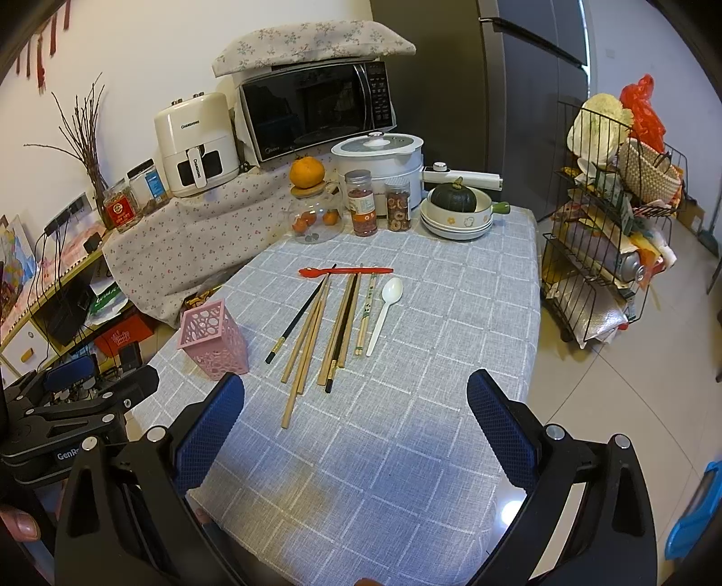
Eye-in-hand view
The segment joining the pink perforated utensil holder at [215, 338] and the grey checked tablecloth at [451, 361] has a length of 13.0 inches.
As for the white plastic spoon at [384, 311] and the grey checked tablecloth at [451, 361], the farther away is the white plastic spoon.
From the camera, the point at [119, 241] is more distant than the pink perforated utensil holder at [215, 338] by 10.2 inches.
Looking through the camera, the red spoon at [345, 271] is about 21.6 inches away.
